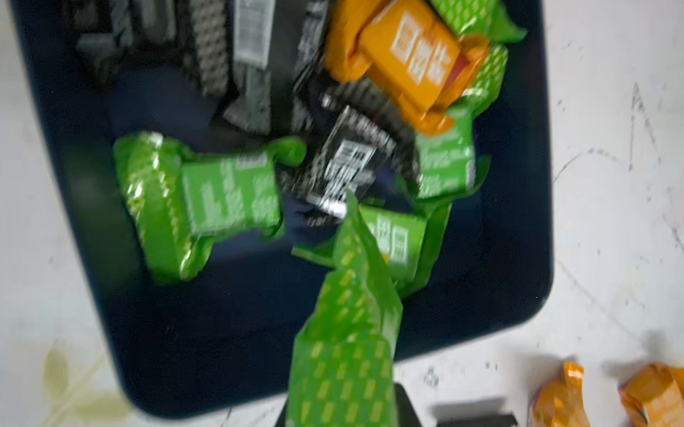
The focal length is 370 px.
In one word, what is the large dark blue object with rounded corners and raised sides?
Tray
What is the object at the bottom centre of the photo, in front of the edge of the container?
A green wrapped packet
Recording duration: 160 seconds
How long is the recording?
The recording is 160 seconds long.
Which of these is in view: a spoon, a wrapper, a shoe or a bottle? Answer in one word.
Wrapper
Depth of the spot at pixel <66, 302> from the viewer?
roughly 18.4 cm
